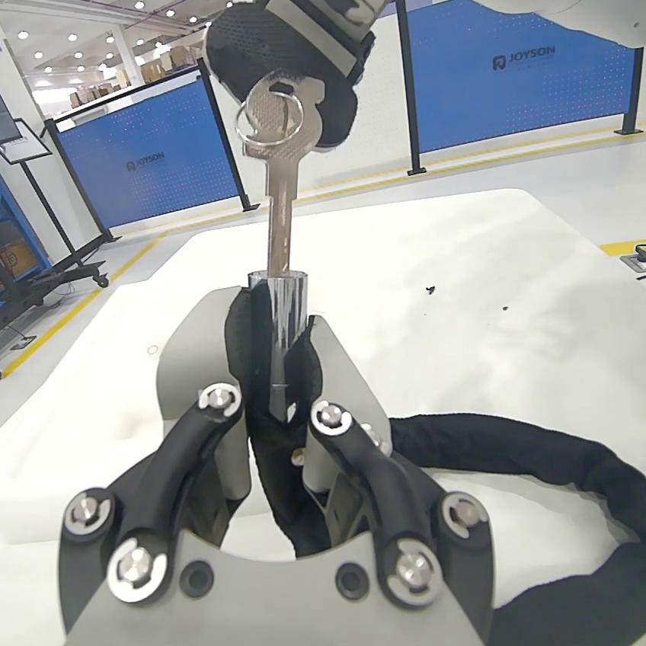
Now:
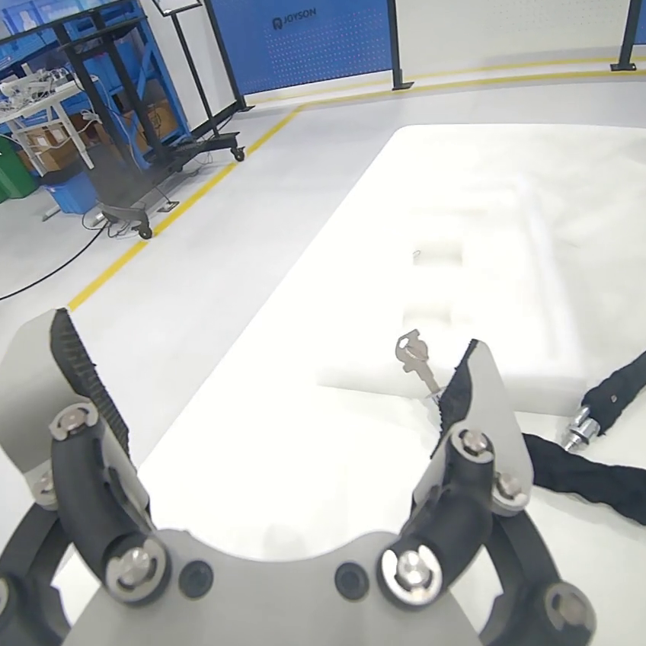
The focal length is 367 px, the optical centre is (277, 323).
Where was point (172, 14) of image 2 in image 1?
[20, 162]
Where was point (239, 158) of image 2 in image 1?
[103, 285]
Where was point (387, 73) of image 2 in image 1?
[236, 199]
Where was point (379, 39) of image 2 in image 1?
[225, 172]
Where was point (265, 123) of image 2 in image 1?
[130, 250]
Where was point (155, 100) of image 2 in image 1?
[11, 240]
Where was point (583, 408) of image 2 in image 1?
hidden
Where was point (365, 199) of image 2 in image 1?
[123, 303]
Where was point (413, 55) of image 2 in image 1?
[254, 183]
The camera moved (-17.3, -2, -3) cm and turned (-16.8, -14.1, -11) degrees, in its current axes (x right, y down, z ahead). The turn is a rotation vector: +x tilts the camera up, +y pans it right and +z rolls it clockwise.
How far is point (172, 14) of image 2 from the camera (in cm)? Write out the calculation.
Match in image 1: (20, 162)
Lens distortion: too large to triangulate
Depth ~ 234.0 cm
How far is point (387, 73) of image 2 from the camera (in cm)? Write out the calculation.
Match in image 1: (236, 199)
Lens distortion: too large to triangulate
Depth ~ 278.7 cm
